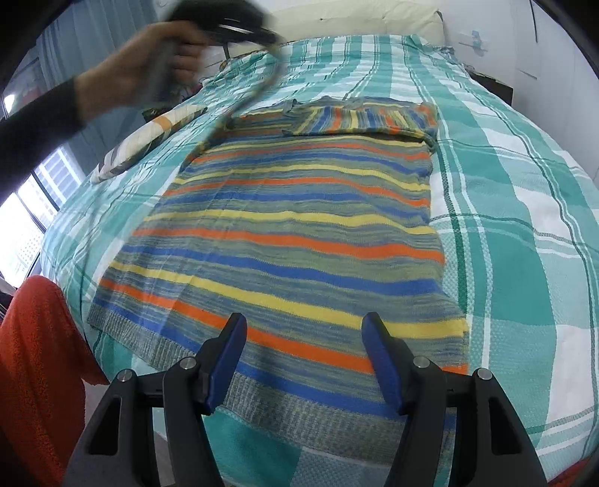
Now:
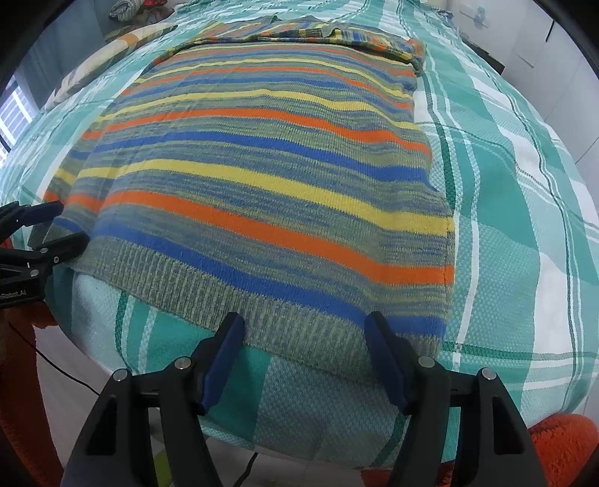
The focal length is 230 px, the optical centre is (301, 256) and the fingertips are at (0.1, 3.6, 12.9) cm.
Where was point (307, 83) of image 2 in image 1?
[328, 199]
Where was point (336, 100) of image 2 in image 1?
[354, 215]
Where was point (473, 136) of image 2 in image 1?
[488, 218]
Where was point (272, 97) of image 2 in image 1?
[298, 222]
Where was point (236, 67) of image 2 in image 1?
[265, 179]
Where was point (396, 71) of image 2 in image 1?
[411, 156]
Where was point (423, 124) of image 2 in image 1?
[438, 219]
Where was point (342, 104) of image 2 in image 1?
[360, 218]
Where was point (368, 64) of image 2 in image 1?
[384, 155]
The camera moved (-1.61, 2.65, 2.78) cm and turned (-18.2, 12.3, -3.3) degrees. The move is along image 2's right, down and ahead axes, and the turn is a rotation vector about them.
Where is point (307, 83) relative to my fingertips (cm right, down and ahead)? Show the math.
Match in image 1: (328, 199)
Lens distortion: too large to triangulate
Estimated depth ≈ 14.6 cm
Right of the camera ≈ 0.4 cm
Down from the camera ≈ -13.9 cm
From the fingertips = (right, down, depth) - fingertips = (0.4, -13.9, 14.6) - (0.1, 3.6, 12.9) = (0.3, -17.5, 1.7) cm
Between the fingers? no
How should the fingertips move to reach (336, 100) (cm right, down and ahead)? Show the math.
Match in image 1: (354, 215)
Lens distortion: too large to triangulate
Estimated depth ≈ 13.7 cm
Right of the camera ≈ 2.5 cm
Down from the camera ≈ -11.2 cm
From the fingertips = (right, down, depth) - fingertips = (2.5, -11.2, 13.7) - (0.1, 3.6, 12.9) = (2.4, -14.8, 0.8) cm
Between the fingers? no
